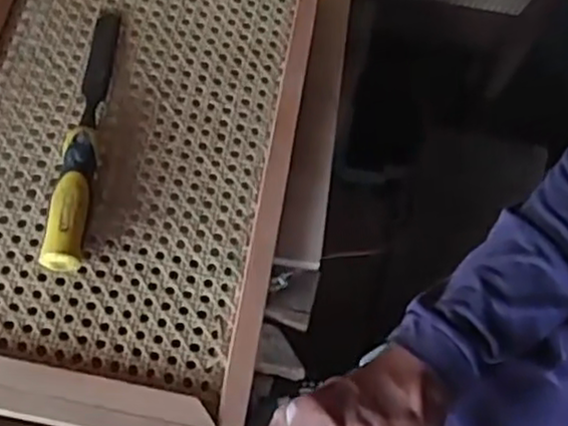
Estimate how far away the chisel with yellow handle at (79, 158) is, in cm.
57.9
